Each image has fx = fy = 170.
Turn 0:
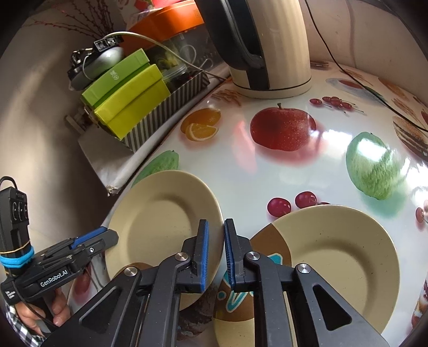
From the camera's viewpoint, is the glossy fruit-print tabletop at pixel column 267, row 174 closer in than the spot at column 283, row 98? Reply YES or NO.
YES
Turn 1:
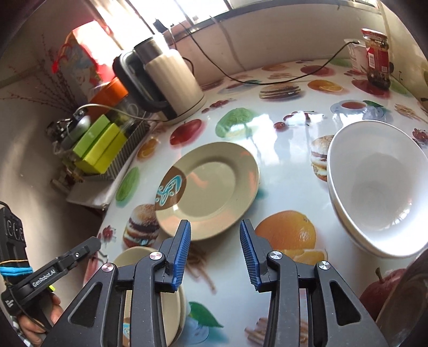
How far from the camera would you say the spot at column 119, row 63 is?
About 221 mm
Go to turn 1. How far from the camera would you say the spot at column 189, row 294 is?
About 146 mm
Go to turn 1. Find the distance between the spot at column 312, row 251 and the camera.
About 120 mm
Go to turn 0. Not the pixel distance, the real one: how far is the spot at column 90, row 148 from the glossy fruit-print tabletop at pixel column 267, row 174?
About 543 mm
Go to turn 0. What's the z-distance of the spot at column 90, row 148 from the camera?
About 424 mm
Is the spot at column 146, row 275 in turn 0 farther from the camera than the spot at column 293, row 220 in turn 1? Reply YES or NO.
NO
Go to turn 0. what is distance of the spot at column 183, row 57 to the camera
About 303 mm
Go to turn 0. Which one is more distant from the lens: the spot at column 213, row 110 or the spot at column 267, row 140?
The spot at column 213, row 110
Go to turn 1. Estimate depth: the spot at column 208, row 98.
About 419 mm
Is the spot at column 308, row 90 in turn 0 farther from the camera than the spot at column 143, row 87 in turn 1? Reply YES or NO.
NO
